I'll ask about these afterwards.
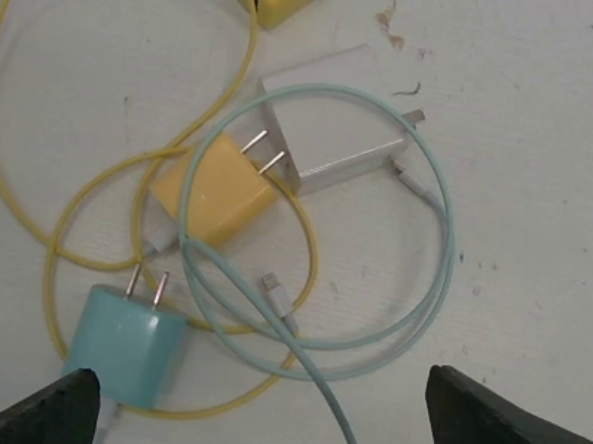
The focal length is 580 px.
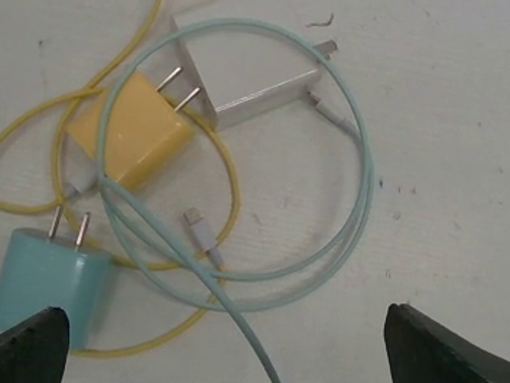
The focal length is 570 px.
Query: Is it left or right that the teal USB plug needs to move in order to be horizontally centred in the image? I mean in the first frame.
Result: right
